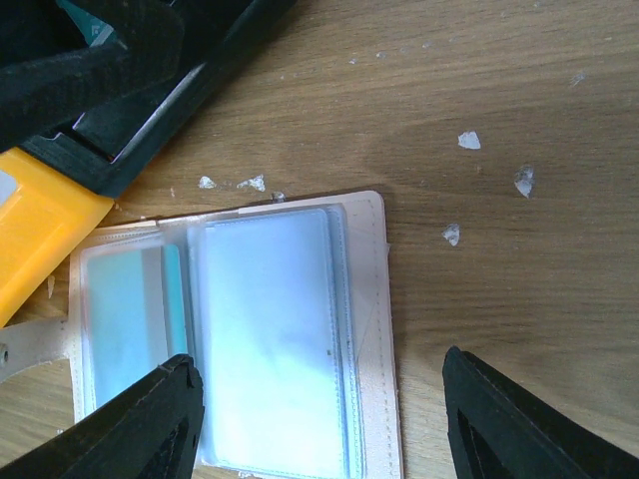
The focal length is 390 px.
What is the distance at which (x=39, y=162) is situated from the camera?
14.2 centimetres

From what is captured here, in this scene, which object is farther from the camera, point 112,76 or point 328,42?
point 328,42

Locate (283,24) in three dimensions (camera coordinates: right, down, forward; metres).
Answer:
(-0.015, -0.086, 0.154)

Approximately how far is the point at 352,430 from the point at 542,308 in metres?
0.076

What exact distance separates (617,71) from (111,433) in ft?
0.498

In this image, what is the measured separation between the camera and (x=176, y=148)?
0.173 m

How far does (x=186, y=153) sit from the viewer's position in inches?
6.72

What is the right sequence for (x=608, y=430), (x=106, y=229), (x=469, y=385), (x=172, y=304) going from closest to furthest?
1. (x=469, y=385)
2. (x=608, y=430)
3. (x=172, y=304)
4. (x=106, y=229)

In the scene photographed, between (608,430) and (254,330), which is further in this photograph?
(254,330)

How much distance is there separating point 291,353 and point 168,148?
10.5 cm

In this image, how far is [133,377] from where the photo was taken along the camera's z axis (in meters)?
0.174

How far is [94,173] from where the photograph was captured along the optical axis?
14.7 centimetres

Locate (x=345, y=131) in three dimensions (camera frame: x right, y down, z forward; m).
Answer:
(0.009, -0.040, 0.143)

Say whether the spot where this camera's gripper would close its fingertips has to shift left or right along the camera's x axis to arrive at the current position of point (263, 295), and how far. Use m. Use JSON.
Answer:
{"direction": "left", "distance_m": 0.023}

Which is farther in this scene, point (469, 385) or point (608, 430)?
point (608, 430)

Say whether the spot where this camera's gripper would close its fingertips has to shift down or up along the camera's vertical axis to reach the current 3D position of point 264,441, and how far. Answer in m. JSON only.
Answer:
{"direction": "down", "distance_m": 0.046}

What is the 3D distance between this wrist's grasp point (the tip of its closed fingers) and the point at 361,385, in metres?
0.049

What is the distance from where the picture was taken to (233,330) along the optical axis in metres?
0.159

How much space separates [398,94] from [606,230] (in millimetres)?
77

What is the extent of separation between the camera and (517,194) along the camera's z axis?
12.1cm

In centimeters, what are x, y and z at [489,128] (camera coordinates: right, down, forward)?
(5.4, -3.6, 12.5)

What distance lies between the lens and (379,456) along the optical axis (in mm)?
135

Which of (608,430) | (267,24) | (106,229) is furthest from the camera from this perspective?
(106,229)

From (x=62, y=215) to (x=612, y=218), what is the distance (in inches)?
7.41

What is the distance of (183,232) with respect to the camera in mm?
170

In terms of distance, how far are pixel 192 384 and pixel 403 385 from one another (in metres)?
0.072

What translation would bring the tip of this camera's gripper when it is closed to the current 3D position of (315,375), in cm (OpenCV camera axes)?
(-0.3, 1.7, 5.0)
